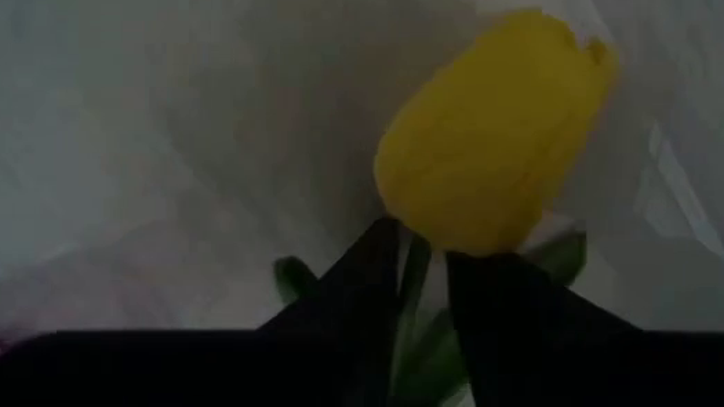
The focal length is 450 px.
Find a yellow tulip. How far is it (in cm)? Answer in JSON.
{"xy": [484, 138], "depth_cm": 8.5}
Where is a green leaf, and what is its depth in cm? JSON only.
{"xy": [294, 276], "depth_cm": 12.1}
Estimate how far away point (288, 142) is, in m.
0.109
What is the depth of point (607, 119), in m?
0.107
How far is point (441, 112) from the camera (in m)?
0.088
